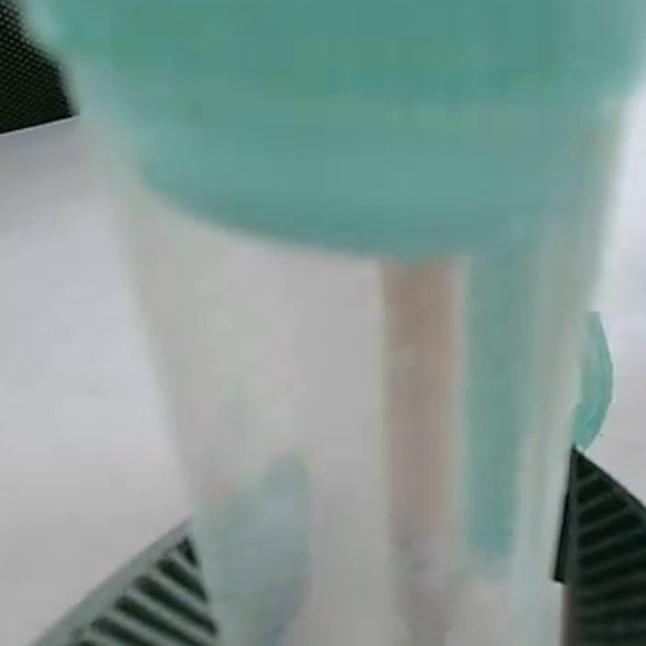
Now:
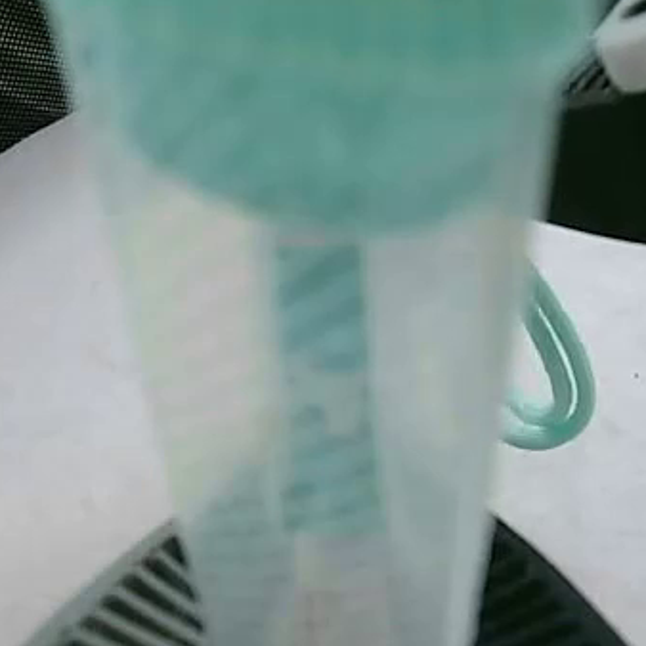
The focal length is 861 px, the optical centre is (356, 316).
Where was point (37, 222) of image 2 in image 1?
[124, 188]
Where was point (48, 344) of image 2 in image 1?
[105, 310]
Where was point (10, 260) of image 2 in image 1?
[87, 216]
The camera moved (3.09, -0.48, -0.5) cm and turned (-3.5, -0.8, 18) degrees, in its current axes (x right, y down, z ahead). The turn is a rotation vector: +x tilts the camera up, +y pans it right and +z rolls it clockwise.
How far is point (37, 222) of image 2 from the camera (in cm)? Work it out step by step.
Same point in image 1: (124, 188)
Lens distortion: small
Without the rotation = (124, 188) rotated by (3.5, 0.8, -18) degrees = (98, 212)
Shift in x = 98 - 37 = 61 px
Pixels from centre = 98 - 356 = -258 px
Depth = (focal length * move right - pixels from centre * move ahead) / shift = (861 * 3.09 - (-258) * (-0.5)) / 61 = (2660.49 - 129) / 61 = 2531.49 / 61 = 41.5 cm
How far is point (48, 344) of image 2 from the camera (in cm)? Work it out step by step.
Same point in image 1: (105, 310)
Lens distortion: small
Without the rotation = (105, 310) rotated by (3.5, 0.8, -18) degrees = (120, 334)
Shift in x = 120 - 48 = 72 px
Pixels from centre = 120 - 356 = -236 px
Depth = (focal length * move right - pixels from centre * move ahead) / shift = (861 * 3.09 - (-236) * (-0.5)) / 72 = (2660.49 - 118) / 72 = 2542.49 / 72 = 35.3 cm
